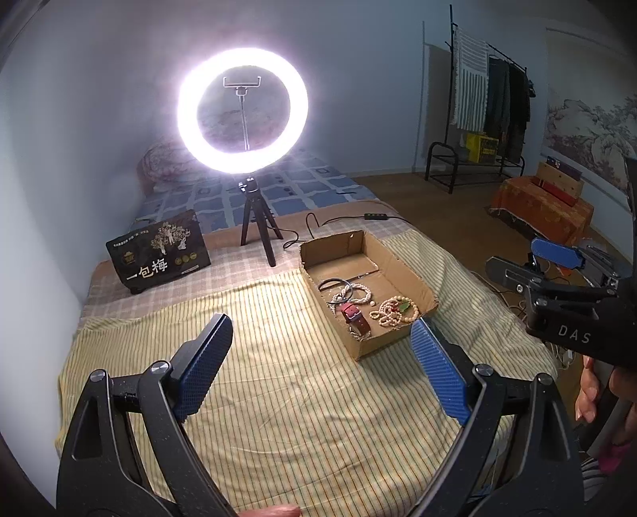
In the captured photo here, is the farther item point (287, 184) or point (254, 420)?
point (287, 184)

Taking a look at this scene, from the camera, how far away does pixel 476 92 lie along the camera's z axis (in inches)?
56.61

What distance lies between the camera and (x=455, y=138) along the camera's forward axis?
2.000 meters

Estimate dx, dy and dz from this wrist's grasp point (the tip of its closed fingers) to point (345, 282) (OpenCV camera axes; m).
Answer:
(0.053, 0.029, 0.361)

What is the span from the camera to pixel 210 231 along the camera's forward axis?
0.710m

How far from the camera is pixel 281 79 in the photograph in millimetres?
391

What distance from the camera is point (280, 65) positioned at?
1.213ft

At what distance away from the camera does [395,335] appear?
34.8 centimetres

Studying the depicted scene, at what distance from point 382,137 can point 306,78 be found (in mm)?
831

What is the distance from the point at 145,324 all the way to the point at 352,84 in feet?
6.409

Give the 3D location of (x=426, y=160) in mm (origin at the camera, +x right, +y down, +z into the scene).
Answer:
(1067, -904, 2164)

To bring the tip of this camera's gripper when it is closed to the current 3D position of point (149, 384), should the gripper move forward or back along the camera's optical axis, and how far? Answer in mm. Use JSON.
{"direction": "back", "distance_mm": 71}

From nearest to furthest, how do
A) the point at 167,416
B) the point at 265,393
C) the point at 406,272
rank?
the point at 167,416 → the point at 265,393 → the point at 406,272

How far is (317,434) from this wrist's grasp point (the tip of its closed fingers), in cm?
25.1

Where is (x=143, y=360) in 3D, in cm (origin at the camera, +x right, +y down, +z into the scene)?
(-32.1, 20.0, 32.9)

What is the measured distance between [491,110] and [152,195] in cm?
271.1

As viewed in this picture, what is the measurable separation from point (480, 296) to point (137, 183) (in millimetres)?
1415

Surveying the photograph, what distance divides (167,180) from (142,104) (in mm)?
567

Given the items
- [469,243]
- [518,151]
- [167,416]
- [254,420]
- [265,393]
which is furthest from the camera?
[518,151]

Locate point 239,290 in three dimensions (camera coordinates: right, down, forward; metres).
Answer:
(-0.164, 0.082, 0.487)

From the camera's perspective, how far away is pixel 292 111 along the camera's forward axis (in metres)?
0.443

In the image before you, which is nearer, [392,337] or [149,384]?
[149,384]

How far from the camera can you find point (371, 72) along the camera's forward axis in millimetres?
1538

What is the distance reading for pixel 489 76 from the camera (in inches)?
53.83

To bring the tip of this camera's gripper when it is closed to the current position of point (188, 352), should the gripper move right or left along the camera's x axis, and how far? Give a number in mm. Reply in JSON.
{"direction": "left", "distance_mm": 53}

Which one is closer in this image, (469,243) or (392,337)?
(392,337)

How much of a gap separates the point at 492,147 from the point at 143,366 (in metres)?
2.730
